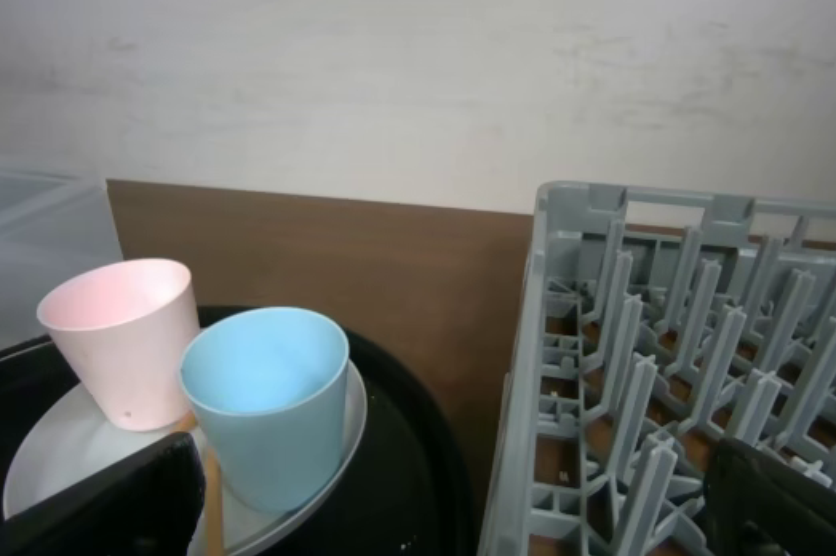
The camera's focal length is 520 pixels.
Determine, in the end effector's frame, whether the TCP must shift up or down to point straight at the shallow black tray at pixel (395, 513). down
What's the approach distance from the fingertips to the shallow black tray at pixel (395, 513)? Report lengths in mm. 120
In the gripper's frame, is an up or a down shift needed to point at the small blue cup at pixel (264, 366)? down
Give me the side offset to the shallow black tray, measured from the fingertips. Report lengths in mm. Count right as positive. -27
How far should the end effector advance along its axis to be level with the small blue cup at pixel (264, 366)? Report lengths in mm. 160
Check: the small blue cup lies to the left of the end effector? Yes
